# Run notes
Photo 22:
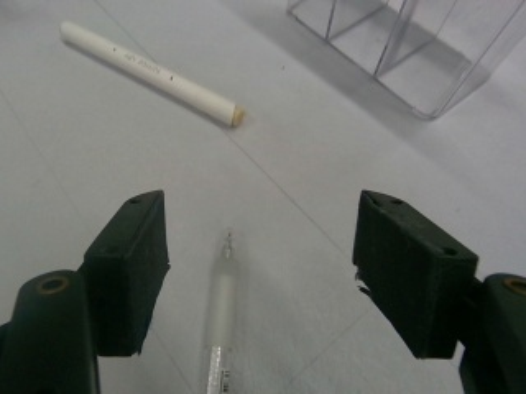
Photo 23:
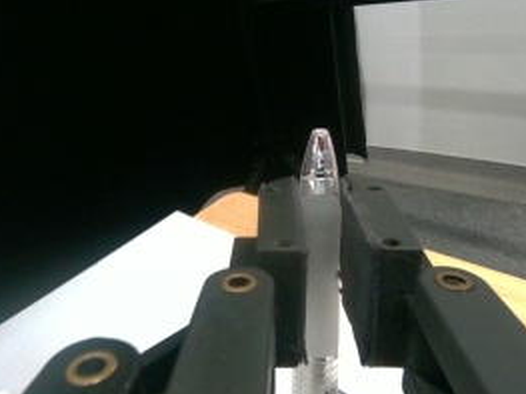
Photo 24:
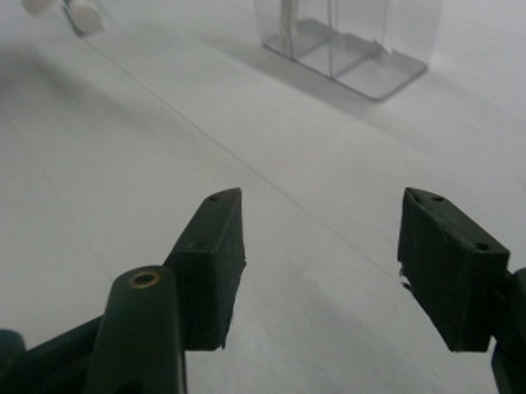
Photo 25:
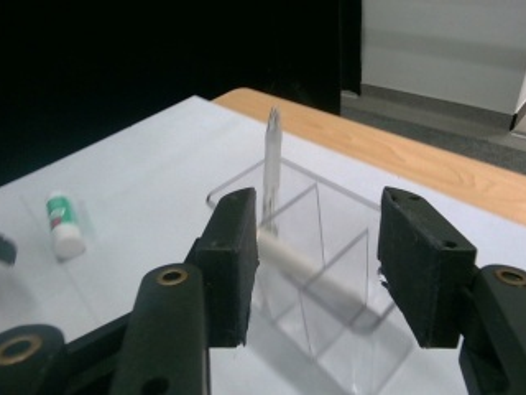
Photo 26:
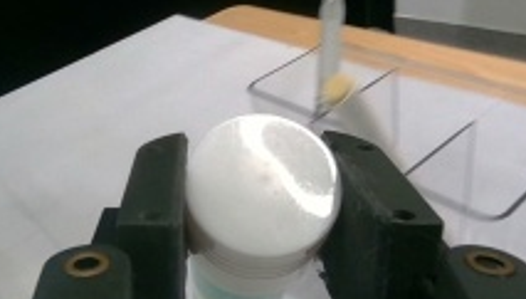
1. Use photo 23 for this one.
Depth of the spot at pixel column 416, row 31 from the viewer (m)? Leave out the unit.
1.550
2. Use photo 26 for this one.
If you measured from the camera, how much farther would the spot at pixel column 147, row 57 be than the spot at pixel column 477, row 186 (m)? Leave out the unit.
0.310
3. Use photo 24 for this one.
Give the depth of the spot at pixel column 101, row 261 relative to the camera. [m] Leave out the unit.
0.185
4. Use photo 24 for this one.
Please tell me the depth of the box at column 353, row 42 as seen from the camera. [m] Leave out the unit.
0.210
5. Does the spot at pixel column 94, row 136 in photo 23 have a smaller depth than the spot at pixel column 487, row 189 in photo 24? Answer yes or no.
no
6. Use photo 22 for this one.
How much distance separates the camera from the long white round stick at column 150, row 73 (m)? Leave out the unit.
0.211
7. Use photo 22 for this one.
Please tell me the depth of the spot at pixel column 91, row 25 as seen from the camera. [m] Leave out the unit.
0.245
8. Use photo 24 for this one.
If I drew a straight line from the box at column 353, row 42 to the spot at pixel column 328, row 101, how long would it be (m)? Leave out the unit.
0.041
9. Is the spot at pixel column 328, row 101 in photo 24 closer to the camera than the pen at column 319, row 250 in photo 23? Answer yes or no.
no
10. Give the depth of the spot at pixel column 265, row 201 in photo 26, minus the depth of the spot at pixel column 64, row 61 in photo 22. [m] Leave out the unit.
-0.142
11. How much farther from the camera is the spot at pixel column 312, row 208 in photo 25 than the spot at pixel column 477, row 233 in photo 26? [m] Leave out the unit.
0.043
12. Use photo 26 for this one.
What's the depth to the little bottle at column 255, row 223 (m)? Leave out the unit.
0.085
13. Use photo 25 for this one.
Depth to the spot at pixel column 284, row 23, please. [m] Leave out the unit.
1.392
